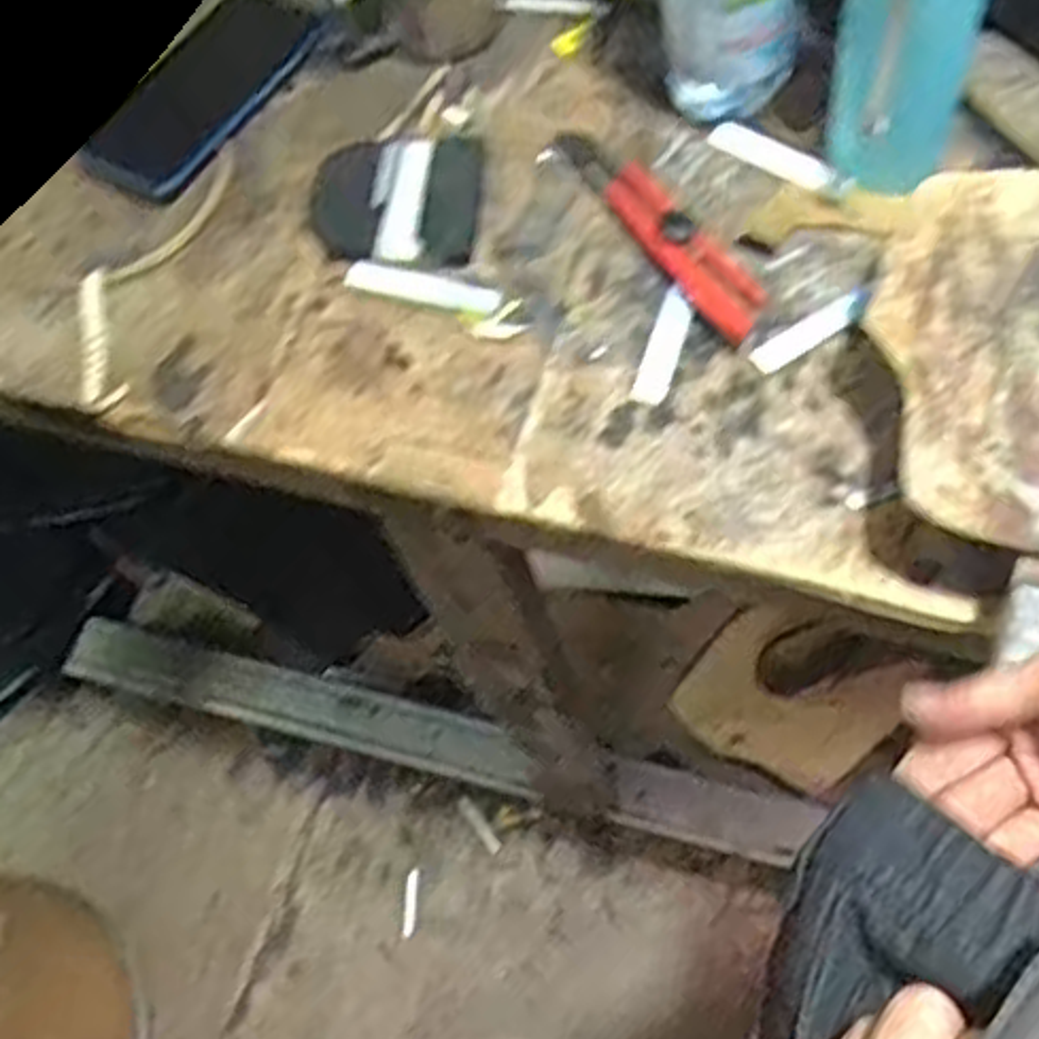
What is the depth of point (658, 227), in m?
0.663
